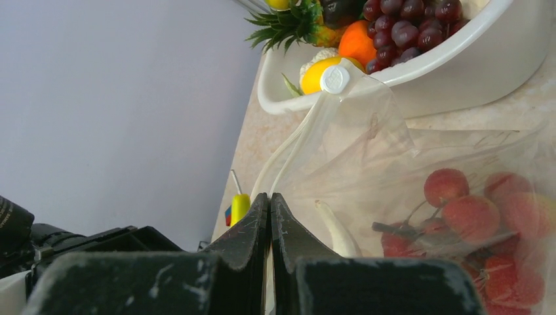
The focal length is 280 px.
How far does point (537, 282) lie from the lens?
8.58 inches

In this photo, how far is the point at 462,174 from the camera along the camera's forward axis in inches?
10.93

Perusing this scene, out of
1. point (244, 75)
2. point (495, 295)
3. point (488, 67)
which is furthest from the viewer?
point (244, 75)

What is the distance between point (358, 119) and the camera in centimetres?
18.3

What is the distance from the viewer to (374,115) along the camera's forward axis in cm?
18.8

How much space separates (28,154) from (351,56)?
68.0 centimetres

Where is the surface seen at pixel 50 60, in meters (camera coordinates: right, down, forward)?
(-0.498, -0.215, 0.611)

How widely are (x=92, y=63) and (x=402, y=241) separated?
73.8 centimetres

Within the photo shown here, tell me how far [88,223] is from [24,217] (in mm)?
455

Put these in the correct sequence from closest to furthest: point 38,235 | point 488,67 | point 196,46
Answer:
point 488,67, point 38,235, point 196,46

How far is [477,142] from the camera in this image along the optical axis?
0.304 m

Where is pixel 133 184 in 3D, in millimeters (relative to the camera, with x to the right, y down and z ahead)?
(-366, 64, 712)

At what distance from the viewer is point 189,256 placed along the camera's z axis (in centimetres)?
3.3

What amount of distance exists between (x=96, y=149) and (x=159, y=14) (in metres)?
0.378

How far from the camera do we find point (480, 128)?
308mm

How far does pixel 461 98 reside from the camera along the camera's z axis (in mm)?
292

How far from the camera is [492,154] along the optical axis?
28.7cm

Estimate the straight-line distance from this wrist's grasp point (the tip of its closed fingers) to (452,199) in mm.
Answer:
193

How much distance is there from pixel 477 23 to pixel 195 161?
715 mm

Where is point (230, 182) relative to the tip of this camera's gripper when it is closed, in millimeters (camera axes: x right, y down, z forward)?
(-126, 41, 623)

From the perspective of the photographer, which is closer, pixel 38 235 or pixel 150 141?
pixel 38 235

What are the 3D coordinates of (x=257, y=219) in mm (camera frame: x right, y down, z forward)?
(-8, 22, 105)

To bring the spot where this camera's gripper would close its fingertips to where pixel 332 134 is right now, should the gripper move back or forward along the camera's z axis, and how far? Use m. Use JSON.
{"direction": "forward", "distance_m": 0.030}

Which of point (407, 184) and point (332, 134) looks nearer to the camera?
point (332, 134)

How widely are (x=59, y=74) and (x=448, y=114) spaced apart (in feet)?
2.488

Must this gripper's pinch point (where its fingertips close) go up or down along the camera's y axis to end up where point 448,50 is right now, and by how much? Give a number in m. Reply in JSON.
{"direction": "up", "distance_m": 0.099}
